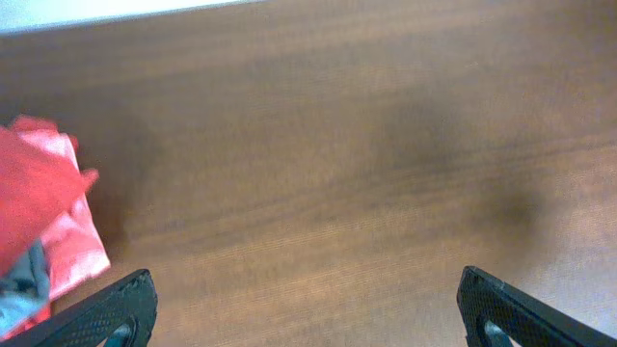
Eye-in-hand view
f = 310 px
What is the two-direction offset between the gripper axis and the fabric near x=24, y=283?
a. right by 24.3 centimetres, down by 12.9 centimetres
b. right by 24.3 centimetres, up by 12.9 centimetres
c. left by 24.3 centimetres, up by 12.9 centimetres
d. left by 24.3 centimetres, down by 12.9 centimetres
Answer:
d
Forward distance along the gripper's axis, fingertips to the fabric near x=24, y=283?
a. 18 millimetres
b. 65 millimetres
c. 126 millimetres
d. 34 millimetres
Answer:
c
